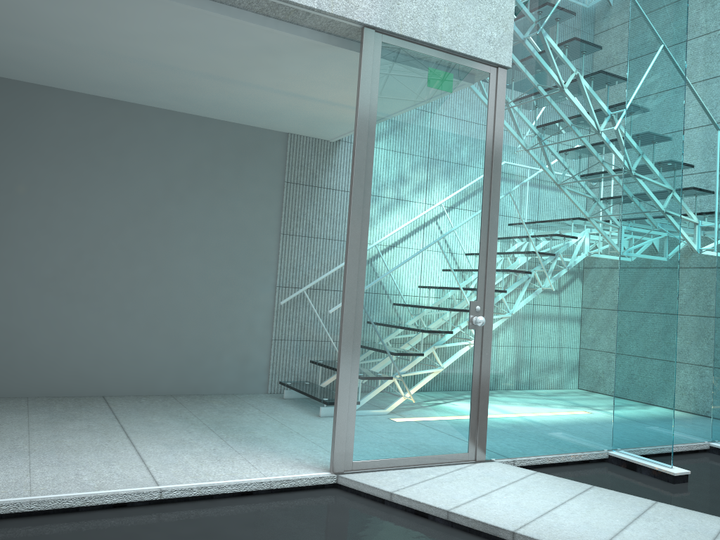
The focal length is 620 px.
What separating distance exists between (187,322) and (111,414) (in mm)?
946

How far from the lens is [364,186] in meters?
2.88

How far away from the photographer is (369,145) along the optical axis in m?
2.90

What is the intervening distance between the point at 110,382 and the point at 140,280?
71 cm

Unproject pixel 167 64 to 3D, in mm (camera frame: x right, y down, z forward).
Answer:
(-1075, -1029, 3483)

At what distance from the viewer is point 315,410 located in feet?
13.6

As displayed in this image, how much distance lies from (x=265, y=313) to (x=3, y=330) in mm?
1722

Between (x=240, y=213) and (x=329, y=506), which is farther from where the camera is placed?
(x=240, y=213)

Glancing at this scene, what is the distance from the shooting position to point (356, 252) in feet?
9.32

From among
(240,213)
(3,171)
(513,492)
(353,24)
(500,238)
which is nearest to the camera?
(513,492)

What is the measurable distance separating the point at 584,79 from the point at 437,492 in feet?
7.96

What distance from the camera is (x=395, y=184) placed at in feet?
9.73

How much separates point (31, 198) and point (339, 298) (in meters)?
2.30

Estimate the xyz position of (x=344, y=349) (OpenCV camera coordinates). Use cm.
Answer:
(-7, 45, 280)

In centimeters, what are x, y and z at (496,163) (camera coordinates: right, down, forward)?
(71, -44, 325)

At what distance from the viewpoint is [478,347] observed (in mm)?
3170

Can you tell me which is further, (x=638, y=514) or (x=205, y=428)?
(x=205, y=428)

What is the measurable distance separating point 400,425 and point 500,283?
905 millimetres

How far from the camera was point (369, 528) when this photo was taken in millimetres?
2310

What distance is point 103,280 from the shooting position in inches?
165

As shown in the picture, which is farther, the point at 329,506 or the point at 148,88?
the point at 148,88

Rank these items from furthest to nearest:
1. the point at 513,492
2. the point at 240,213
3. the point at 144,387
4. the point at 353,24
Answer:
the point at 240,213 > the point at 144,387 > the point at 353,24 > the point at 513,492

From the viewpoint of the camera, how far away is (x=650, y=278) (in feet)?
11.5
